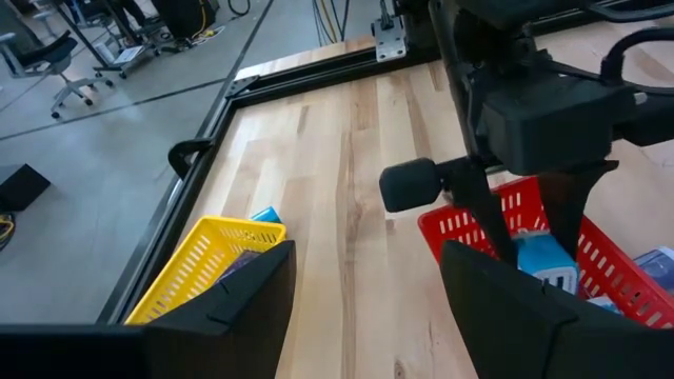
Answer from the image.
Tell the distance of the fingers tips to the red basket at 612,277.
21.0 centimeters.
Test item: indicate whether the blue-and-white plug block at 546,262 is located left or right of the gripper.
Right.
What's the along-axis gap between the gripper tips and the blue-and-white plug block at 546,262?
9.2 centimeters.
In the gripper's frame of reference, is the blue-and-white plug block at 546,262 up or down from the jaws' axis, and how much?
Down by 6.1 centimeters.
